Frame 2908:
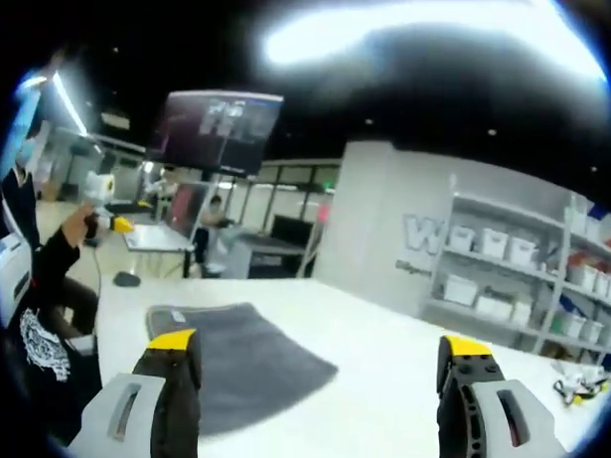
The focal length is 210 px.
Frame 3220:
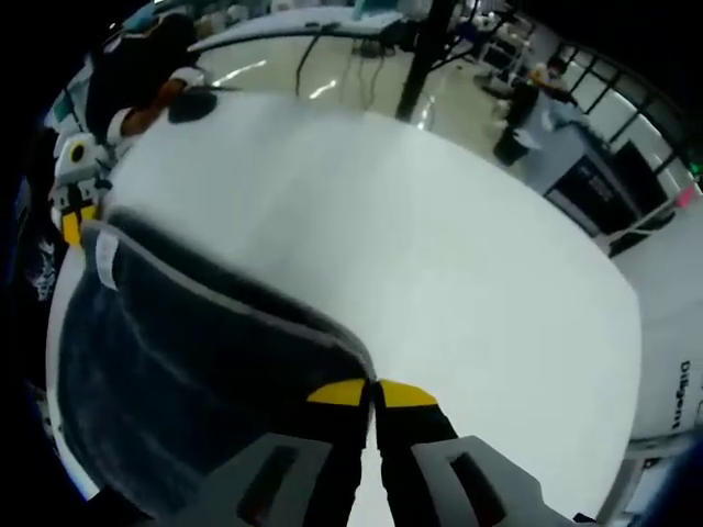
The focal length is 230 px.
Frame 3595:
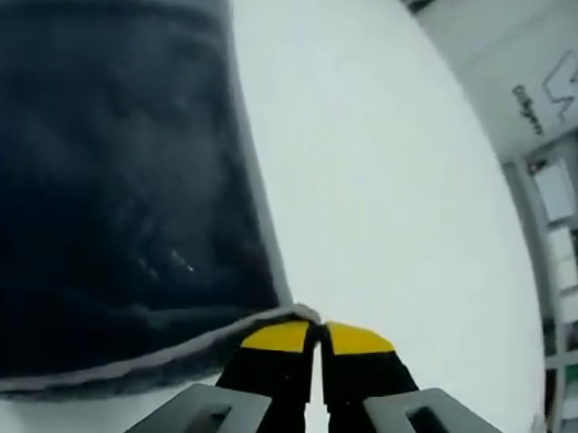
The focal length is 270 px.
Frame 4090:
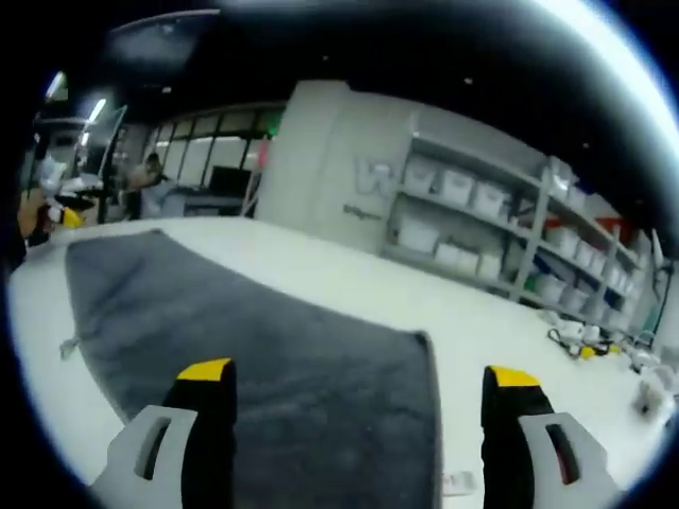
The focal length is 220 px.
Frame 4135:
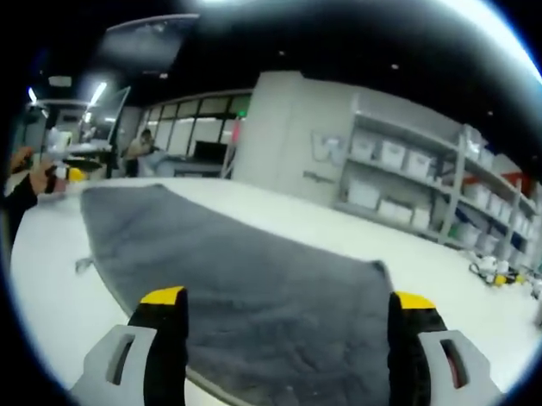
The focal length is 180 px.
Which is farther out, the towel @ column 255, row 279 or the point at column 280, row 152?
the point at column 280, row 152
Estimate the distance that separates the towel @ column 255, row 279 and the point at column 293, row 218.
38 centimetres
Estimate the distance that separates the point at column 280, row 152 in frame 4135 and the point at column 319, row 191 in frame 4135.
85 centimetres
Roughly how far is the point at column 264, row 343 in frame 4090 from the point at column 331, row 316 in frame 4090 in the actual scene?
14 centimetres
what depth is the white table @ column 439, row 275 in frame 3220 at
19 centimetres
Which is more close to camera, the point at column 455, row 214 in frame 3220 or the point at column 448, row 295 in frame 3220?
the point at column 448, row 295 in frame 3220
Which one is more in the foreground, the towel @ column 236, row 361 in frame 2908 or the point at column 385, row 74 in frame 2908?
the towel @ column 236, row 361 in frame 2908
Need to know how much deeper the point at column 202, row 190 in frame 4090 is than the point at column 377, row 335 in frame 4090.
192 centimetres
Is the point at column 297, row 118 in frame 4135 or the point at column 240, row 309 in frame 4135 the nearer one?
the point at column 240, row 309 in frame 4135
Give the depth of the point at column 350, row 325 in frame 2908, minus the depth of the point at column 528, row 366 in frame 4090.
39 centimetres
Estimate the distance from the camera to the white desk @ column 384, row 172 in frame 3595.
25 centimetres
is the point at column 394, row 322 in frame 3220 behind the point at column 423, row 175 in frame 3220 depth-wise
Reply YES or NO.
NO
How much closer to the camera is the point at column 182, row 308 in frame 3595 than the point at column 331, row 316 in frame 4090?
23 centimetres
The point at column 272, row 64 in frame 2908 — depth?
208 centimetres
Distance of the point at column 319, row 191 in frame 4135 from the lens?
265 centimetres
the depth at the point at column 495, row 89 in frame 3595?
166 centimetres
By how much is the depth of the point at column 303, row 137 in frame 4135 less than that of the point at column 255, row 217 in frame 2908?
251 centimetres
